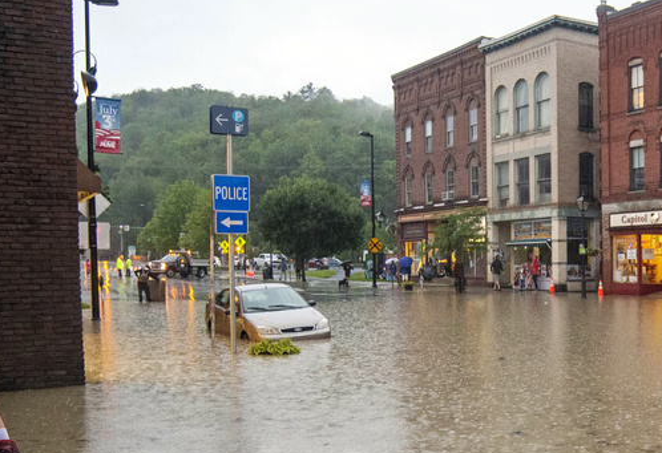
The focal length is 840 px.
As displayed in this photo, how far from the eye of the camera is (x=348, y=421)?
897 cm

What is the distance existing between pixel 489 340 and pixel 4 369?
9.47 m

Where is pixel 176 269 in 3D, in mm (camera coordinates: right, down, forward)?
(-12702, 3602, 71445)

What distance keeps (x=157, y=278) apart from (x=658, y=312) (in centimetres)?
2245

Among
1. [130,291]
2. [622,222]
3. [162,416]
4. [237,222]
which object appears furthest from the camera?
[130,291]

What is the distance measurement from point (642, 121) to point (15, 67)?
31.7 meters

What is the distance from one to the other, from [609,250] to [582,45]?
1143 centimetres

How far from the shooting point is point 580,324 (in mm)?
20625

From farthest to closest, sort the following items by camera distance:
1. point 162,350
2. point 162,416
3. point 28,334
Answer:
point 162,350, point 28,334, point 162,416

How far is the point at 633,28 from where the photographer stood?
123 feet

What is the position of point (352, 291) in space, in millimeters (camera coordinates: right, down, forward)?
(1218, 3423, 43829)

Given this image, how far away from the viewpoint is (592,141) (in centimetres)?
4330

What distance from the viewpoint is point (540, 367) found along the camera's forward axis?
41.5 feet

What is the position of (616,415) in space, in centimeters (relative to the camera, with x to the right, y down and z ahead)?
(307, 203, 869)

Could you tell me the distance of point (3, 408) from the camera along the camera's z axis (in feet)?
32.9

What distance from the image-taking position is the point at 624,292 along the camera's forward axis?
37.7m

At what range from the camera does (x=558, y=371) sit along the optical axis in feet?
39.8

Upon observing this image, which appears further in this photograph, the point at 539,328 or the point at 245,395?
the point at 539,328

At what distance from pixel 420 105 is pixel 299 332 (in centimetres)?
3844

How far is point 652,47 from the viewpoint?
120 feet

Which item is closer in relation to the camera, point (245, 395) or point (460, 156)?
point (245, 395)

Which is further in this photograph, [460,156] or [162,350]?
[460,156]

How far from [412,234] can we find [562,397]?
151ft
